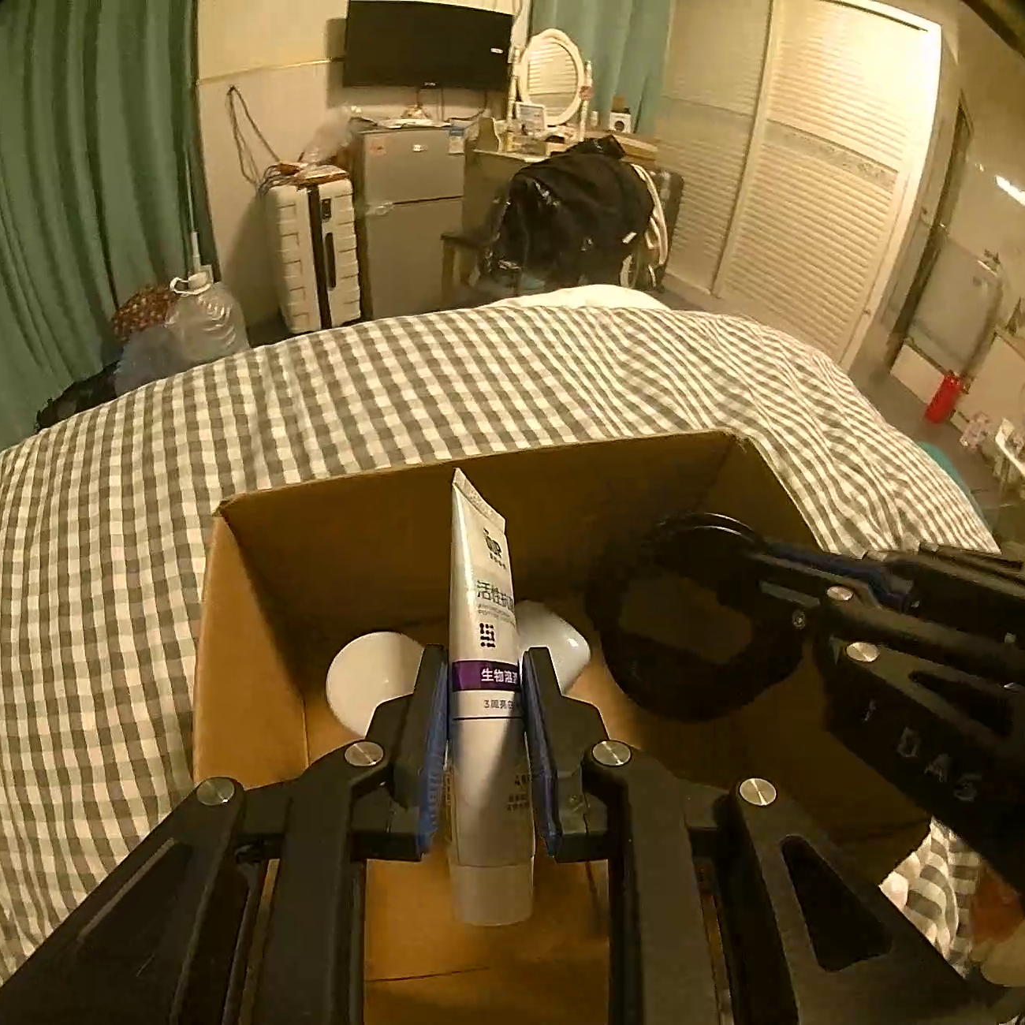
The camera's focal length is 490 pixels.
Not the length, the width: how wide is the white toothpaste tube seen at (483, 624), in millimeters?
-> 17 millimeters.
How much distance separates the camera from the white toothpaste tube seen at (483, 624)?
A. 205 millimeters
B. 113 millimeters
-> B. 113 millimeters
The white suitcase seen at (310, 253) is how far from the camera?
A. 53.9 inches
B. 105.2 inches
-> A. 53.9 inches
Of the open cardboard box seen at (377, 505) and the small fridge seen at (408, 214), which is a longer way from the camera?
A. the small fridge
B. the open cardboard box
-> A. the small fridge
